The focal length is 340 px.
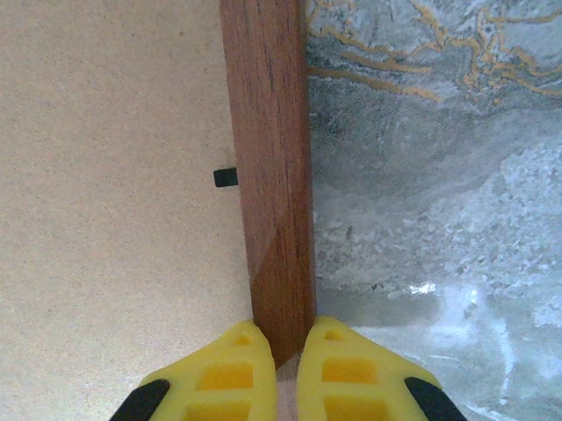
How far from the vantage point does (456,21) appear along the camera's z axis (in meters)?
0.072

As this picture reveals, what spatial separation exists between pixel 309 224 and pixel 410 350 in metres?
0.053

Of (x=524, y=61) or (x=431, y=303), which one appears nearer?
(x=524, y=61)

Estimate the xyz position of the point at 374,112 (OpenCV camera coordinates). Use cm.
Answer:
(2.2, -2.3, 8.1)

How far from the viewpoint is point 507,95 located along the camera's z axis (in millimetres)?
75

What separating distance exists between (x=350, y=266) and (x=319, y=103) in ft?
0.144

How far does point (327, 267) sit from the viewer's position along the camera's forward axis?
0.313 ft

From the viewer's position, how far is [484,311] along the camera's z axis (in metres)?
0.093

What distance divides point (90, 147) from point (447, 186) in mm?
93

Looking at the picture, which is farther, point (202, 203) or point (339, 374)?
point (202, 203)

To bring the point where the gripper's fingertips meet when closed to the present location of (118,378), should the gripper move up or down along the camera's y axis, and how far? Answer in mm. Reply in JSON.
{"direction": "down", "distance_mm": 25}

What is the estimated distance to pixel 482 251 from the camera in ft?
0.288

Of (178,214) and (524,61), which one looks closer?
(524,61)

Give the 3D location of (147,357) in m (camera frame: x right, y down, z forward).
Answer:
(-0.047, 0.051, 0.118)

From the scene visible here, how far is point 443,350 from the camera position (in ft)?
0.325

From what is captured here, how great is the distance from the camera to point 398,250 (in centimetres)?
9.1

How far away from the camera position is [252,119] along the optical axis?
2.99 inches

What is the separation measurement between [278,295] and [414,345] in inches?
1.79

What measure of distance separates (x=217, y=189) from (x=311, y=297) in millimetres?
38

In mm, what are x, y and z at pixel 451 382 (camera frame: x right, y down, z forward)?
(51, 52, 102)

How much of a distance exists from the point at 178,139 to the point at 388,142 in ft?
0.173

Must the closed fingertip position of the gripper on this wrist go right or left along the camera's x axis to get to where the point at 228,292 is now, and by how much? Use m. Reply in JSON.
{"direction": "left", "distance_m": 0.017}

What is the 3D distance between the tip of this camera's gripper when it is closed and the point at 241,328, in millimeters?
14

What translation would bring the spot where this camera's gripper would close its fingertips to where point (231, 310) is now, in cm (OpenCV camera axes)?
(-1.7, -0.5, 1.2)

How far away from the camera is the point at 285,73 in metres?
0.072
